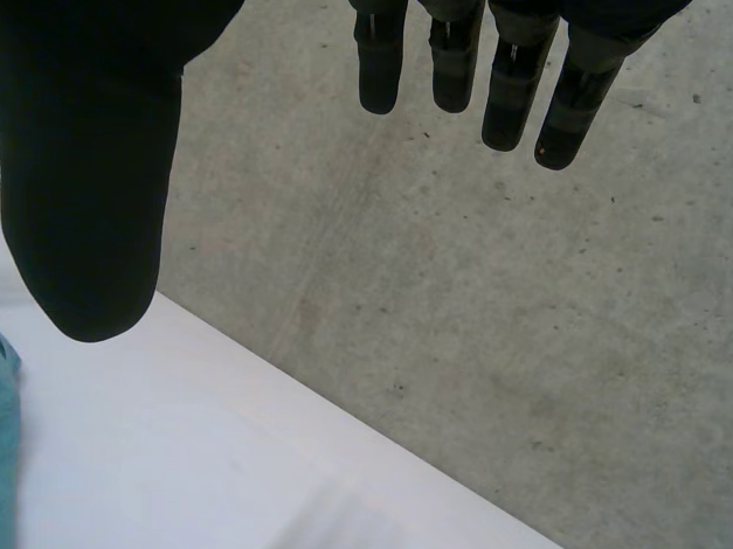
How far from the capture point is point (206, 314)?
0.787 m

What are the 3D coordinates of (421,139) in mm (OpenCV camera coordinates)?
(80, -197, 672)

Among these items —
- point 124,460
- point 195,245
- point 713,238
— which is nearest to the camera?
point 124,460

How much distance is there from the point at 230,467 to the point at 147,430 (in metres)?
0.094

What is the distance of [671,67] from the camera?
57.6 centimetres

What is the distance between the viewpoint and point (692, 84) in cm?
57.0

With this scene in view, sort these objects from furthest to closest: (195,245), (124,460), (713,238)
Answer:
1. (195,245)
2. (713,238)
3. (124,460)

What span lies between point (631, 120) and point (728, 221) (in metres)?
0.170

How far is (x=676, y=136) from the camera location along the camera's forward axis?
0.576 m

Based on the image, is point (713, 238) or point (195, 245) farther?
point (195, 245)

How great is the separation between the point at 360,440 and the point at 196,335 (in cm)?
30.1

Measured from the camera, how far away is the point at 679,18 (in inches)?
22.50

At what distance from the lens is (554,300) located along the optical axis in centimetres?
62.6

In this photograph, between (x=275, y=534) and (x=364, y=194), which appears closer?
(x=275, y=534)

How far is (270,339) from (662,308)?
56.3cm

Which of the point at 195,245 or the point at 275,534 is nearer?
the point at 275,534

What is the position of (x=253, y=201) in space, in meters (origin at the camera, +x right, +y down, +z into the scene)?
(-0.186, -0.120, 0.755)

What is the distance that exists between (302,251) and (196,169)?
0.796 feet

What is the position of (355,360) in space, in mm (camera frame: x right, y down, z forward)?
(-16, 132, 712)

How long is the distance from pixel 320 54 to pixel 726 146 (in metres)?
0.565

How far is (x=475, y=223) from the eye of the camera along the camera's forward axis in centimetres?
65.3

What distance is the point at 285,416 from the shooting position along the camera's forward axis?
62.0 centimetres

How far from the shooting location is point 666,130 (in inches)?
22.81
